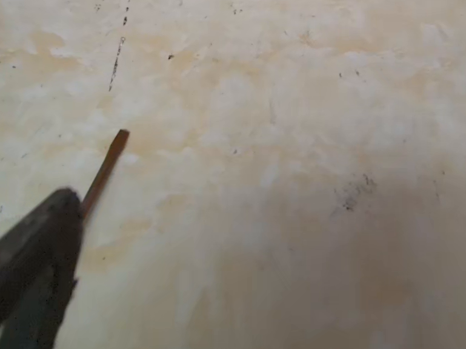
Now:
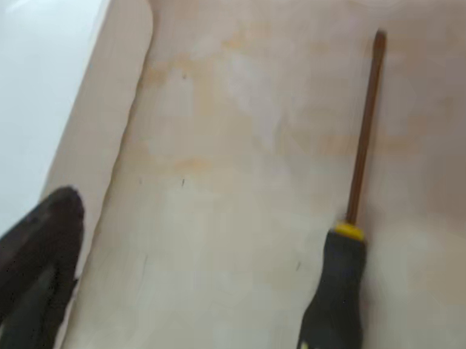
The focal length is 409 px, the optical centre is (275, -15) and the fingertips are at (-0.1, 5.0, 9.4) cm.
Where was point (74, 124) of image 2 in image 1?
out of view
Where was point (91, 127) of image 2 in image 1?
out of view
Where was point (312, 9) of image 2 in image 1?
[62, 108]
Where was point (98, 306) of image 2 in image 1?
out of view
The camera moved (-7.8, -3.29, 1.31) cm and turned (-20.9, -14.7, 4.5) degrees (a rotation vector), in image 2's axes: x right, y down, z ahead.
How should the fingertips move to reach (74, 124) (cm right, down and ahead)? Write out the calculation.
In image 1: out of view, so can't triangulate
Depth ≈ 19.6 cm
Right of the camera ≈ -9.6 cm
Down from the camera ≈ 6.3 cm
Offset = (right, down, depth) − fingertips = (-9.6, 6.3, 19.6) − (-0.1, 5.0, 9.4) = (-9.5, 1.3, 10.2) cm
Between the fingers? no
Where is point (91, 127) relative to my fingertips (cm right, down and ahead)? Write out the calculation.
In image 1: out of view, so can't triangulate
Depth ≈ 20.8 cm
Right of the camera ≈ -9.4 cm
Down from the camera ≈ 6.8 cm
Offset = (right, down, depth) − fingertips = (-9.4, 6.8, 20.8) − (-0.1, 5.0, 9.4) = (-9.3, 1.8, 11.4) cm
Between the fingers? no
